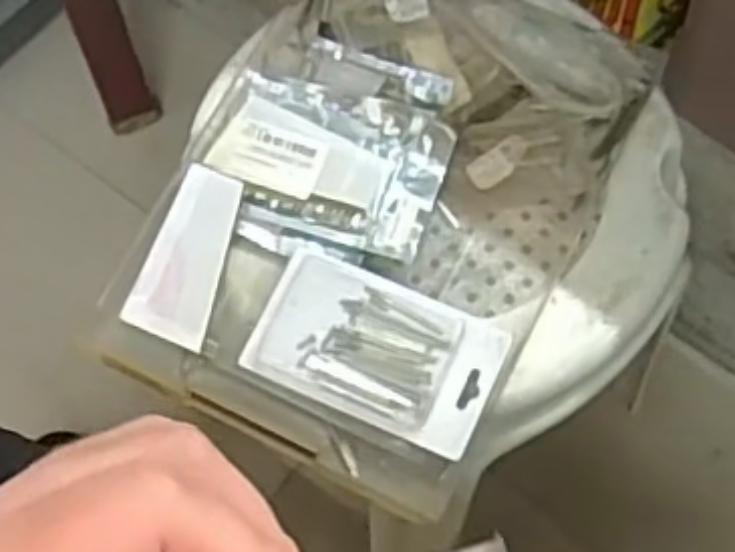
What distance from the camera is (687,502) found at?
1.091m

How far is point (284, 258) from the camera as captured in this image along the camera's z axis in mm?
678

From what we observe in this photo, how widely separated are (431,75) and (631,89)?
0.408 feet

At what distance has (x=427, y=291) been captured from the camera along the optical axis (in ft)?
2.255

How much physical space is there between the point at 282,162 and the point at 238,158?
0.092ft

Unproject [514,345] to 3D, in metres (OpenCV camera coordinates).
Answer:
(0.084, 0.041, 0.650)

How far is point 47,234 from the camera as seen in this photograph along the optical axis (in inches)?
49.10

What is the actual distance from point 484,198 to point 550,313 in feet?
0.280

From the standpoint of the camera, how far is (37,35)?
4.097ft

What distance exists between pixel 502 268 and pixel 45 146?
0.721m

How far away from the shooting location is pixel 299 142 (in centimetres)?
70.0

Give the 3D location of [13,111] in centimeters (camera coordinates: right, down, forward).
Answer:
(-39.5, -18.0, 124.5)

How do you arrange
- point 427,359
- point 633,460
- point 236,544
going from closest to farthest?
1. point 236,544
2. point 427,359
3. point 633,460

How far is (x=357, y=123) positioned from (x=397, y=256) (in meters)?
0.088

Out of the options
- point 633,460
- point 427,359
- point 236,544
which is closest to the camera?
point 236,544

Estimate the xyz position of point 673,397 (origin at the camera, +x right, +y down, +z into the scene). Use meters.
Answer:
(0.294, 0.120, 1.091)

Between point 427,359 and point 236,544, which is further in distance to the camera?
point 427,359

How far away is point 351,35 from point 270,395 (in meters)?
0.252

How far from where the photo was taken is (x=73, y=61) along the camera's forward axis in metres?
1.247

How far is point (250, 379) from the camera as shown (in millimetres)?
637

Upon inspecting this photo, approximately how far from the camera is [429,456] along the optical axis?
0.631 m
